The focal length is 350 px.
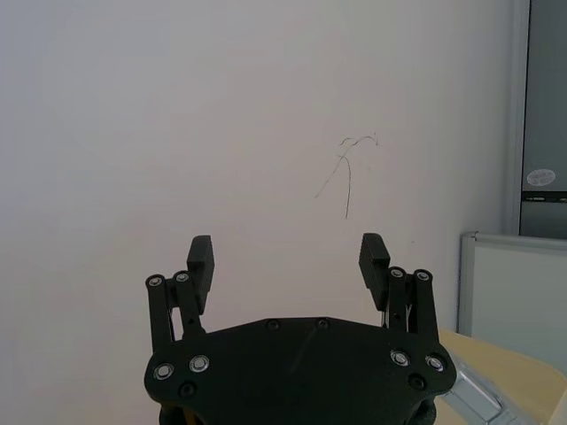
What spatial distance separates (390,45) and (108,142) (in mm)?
478

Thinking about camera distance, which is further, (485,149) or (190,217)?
(485,149)

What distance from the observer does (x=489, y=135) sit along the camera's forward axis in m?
0.902

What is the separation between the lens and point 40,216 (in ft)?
0.953

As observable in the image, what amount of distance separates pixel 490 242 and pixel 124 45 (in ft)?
2.691

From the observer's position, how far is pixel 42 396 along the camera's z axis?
0.304m

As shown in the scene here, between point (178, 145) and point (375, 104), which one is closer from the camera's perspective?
point (178, 145)

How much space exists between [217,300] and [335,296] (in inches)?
8.96

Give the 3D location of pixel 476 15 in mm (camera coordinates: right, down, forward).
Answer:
(437, -448, 778)

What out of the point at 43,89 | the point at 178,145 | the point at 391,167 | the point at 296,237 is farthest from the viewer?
the point at 391,167

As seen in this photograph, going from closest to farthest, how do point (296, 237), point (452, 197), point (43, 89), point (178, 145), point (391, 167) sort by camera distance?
1. point (43, 89)
2. point (178, 145)
3. point (296, 237)
4. point (391, 167)
5. point (452, 197)

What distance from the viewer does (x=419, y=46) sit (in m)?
0.637

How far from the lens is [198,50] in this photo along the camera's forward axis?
362 mm

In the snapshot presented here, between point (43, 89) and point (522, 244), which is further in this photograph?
point (522, 244)

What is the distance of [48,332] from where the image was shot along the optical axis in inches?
11.93

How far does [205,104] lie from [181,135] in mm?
45

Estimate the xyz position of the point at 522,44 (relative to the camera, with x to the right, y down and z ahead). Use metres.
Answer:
(0.658, -0.465, 0.948)

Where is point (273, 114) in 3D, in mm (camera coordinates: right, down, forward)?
(-12, -124, 435)

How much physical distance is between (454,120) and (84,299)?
30.38 inches

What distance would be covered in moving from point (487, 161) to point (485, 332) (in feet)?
1.428

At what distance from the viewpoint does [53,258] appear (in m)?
0.300

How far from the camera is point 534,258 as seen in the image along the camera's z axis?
745mm

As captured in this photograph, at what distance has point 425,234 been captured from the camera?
73.6cm
